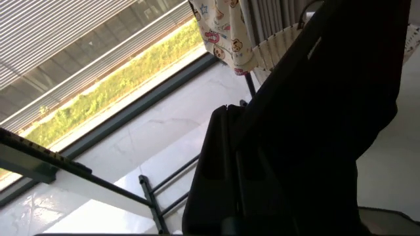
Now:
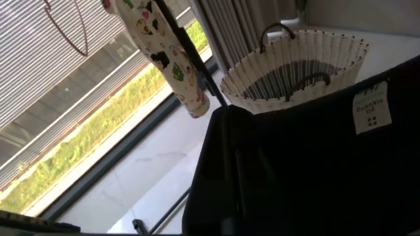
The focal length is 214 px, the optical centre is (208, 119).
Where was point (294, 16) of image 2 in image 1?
out of view
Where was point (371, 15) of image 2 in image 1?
out of view
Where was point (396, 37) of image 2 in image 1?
out of view
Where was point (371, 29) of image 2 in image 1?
out of view
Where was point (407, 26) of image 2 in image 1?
out of view
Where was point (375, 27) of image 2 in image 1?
out of view
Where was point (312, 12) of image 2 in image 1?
out of view
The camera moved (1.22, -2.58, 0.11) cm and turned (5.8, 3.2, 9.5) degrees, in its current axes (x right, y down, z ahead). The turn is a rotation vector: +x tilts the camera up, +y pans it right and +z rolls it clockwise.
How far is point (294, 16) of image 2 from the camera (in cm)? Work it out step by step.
In image 1: out of view, so can't triangulate
Depth ~ 177.5 cm
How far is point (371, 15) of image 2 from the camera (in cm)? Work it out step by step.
In image 1: out of view, so can't triangulate
Depth ~ 144.2 cm
